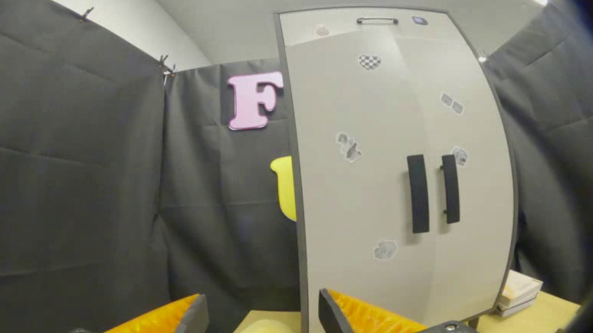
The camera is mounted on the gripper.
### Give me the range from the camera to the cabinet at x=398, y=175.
around 45 cm

